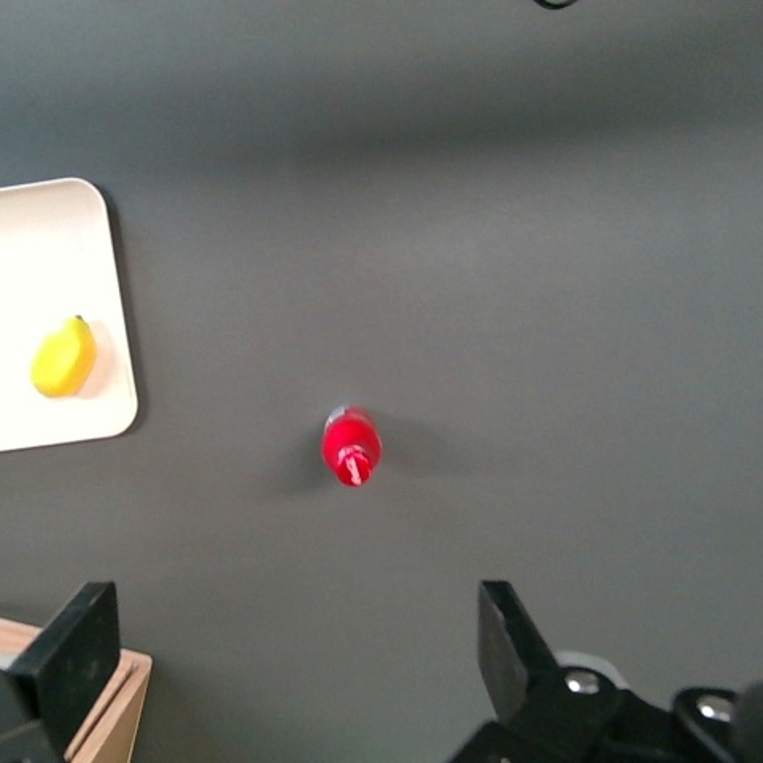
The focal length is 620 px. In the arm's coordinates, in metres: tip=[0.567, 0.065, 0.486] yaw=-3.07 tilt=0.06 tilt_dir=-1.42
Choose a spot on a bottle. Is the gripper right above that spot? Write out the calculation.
Bottle: pixel (352, 449)
Where the gripper would land: (325, 400)
Error right in the picture ≈ 0.024 m
Error up in the picture ≈ -0.031 m
Picture right, in the arm's axes = (cos(yaw), sin(yaw)) = (cos(-3.07), sin(-3.07)) = (-0.997, -0.072)
Picture up, in the arm's axes = (-sin(yaw), cos(yaw)) = (0.072, -0.997)
Move = error right × picture right + error up × picture up = 0.024 × (-0.997, -0.072) + (-0.031) × (0.072, -0.997) = (-0.026, 0.029) m
Target = tip + move = (0.567, 0.065) + (-0.026, 0.029) = (0.541, 0.094) m
Distance to move = √((-0.026)² + 0.029²) = 0.039 m
Lined up (within 0.02 m)? 0.039 ≥ 0.02, so no
